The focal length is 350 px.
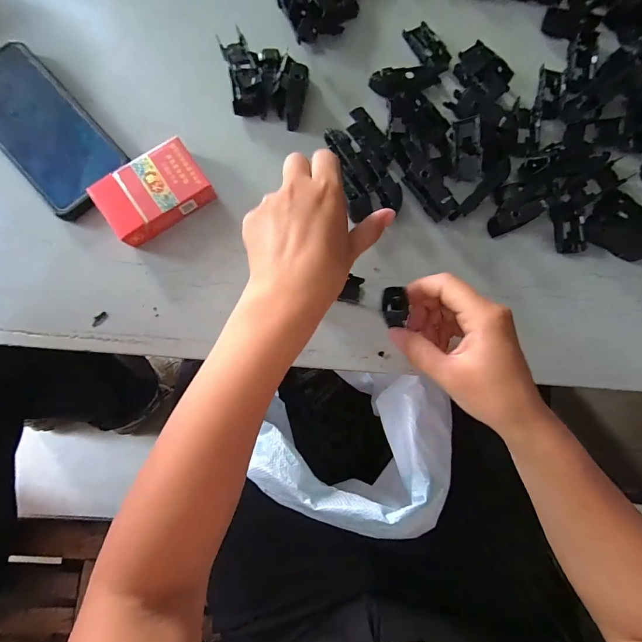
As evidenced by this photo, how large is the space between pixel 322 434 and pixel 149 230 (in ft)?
1.63

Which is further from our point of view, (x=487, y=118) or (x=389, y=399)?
(x=389, y=399)

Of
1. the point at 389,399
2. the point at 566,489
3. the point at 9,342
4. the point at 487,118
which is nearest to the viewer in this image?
the point at 566,489

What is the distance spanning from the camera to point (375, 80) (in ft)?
1.08

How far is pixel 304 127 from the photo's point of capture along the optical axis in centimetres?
33.6

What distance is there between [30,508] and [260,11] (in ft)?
3.23

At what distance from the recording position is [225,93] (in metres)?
0.33

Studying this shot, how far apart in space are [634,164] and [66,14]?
0.57m

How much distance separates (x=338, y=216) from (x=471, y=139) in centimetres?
18.4

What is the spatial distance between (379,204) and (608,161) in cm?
22.4

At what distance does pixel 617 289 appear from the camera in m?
0.32

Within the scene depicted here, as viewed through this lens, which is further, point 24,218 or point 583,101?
point 583,101

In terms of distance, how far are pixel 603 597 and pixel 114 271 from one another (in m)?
0.45

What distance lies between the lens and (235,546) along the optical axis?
44.3 centimetres

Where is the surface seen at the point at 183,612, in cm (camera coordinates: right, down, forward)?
(-7.4, 15.8, 18.9)

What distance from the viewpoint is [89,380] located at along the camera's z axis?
0.59m

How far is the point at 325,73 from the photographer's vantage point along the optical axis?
34.2cm

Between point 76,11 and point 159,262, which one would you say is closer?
point 159,262

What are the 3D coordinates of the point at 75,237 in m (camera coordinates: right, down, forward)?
(-0.219, -0.074, 0.312)

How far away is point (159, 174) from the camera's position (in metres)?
0.30

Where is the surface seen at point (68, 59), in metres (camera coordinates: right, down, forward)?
(-0.239, -0.248, 0.330)

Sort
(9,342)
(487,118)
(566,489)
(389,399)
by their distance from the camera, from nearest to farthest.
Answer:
(566,489), (9,342), (487,118), (389,399)

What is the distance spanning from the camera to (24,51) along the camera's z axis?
1.053 ft
